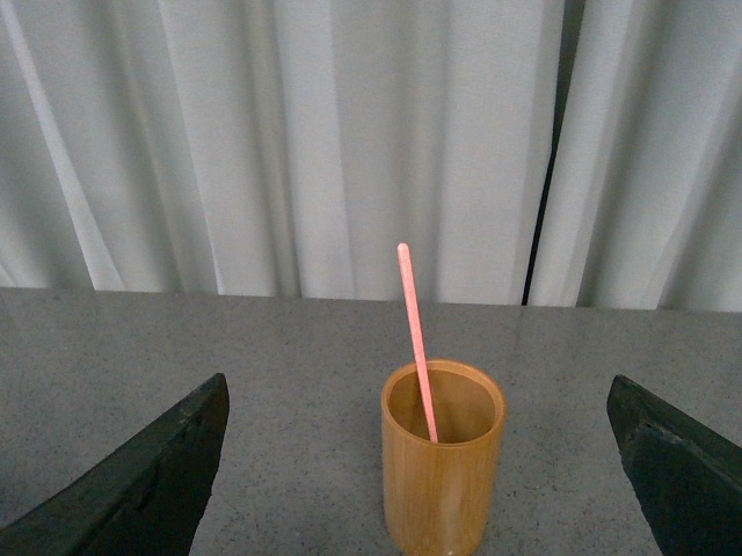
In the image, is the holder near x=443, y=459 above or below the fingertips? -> The holder near x=443, y=459 appears below the fingertips in the image.
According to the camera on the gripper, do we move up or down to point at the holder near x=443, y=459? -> To point straight at the holder near x=443, y=459, the robot's hand shifts in its camera picture down.
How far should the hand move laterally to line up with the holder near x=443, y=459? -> For the fingers to line up with the holder near x=443, y=459, the hand should shift 3.5 centimeters right.
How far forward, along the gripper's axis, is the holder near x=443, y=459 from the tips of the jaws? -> The gripper's remaining advance to be level with the holder near x=443, y=459 is 11.1 centimeters.
